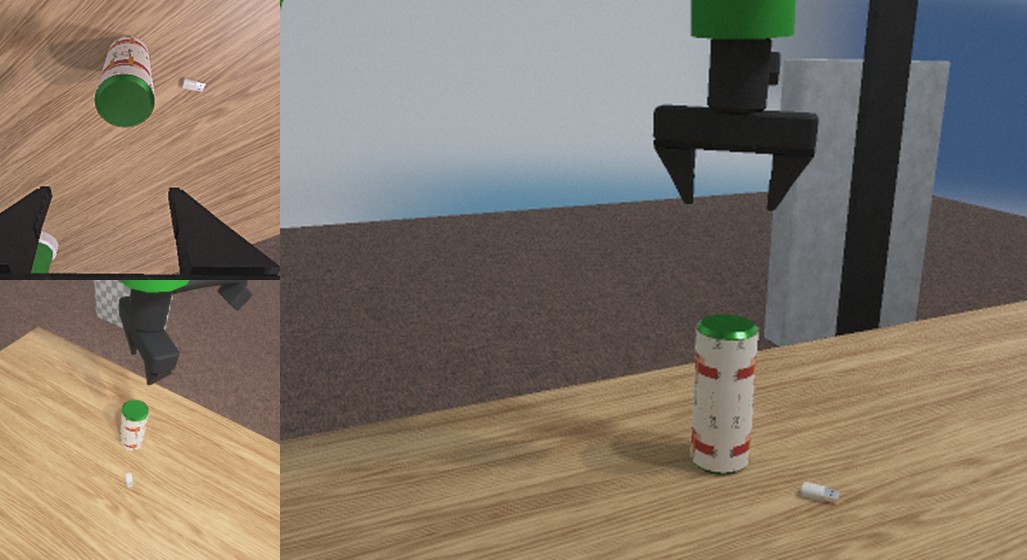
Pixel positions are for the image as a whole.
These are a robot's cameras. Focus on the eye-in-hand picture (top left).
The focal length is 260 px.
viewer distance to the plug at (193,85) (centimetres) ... 34
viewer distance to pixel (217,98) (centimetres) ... 37
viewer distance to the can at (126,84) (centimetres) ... 21
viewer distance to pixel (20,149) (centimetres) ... 42
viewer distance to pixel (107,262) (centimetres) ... 61
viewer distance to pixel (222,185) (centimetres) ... 47
